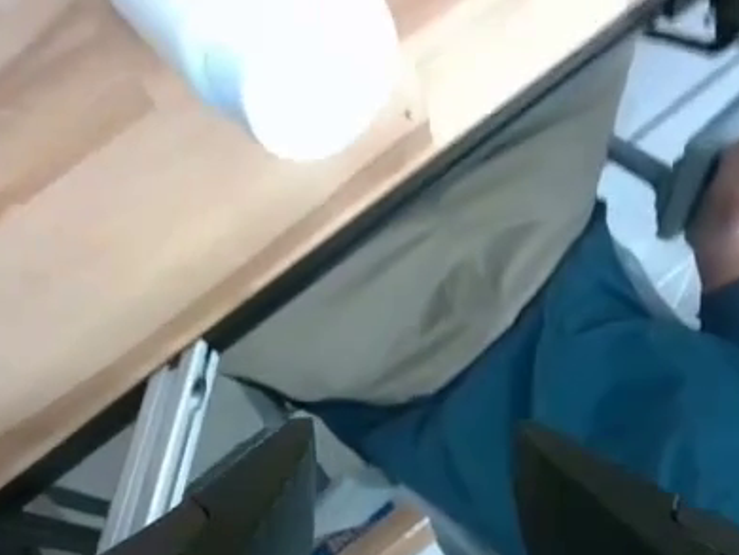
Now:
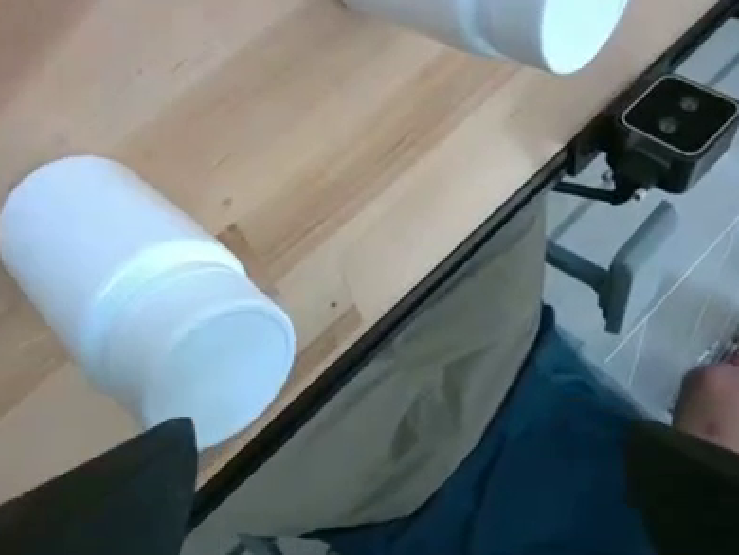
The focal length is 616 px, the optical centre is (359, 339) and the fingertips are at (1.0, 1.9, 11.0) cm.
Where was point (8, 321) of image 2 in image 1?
[101, 47]
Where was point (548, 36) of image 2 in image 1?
out of view
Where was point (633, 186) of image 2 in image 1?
[737, 29]
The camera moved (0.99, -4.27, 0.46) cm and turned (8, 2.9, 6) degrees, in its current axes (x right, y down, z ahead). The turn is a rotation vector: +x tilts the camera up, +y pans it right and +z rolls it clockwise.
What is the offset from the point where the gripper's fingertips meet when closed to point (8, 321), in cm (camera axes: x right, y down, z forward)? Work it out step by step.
Match in image 1: (101, 47)
Lens distortion: small
Corrected for the turn = (101, 47) rotated by (-8, -2.9, -6) degrees = (54, 170)
Disparity in y = 170 - 321 = -151 px
Pixels from centre = 170 - 339 = -169 px
Depth = (focal length · move down - pixels from centre · move ahead) / disparity = (616 · (-4.27) - (-169) · 0.46) / (-151) = (-2630.32 - (-77.74)) / (-151) = -2552.58 / (-151) = 16.9 cm
Right of the camera = (x - centre x) · depth / focal length = (8 - 359) · 16.9 / 616 = -9.6 cm
Down from the camera = (y - centre y) · depth / focal length = (321 - 339) · 16.9 / 616 = -0.5 cm
Offset = (right, down, depth) - fingertips = (-9.6, -0.5, 16.9) - (1.0, 1.9, 11.0) = (-10.6, -2.4, 5.9) cm
Between the fingers? no
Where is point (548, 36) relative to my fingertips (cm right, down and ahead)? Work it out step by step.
Match in image 1: out of view, so can't triangulate
Estimated depth ≈ 13.7 cm
Right of the camera = (x - centre x) · depth / focal length = (548 - 359) · 13.7 / 616 = 4.2 cm
Down from the camera = (y - centre y) · depth / focal length = (36 - 339) · 13.7 / 616 = -6.7 cm
Offset = (right, down, depth) - fingertips = (4.2, -6.7, 13.7) - (1.0, 1.9, 11.0) = (3.2, -8.6, 2.7) cm
Between the fingers? no
